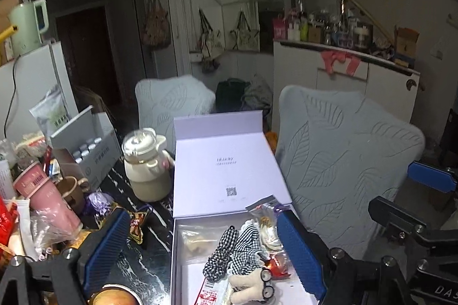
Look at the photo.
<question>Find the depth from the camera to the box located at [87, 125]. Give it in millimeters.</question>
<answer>583 mm</answer>
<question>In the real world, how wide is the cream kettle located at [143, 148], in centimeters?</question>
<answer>9.6 cm</answer>
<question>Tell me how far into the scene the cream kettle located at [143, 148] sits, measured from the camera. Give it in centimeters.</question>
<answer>41.0 cm</answer>
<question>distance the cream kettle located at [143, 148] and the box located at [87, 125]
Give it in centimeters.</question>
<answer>31.0 cm</answer>
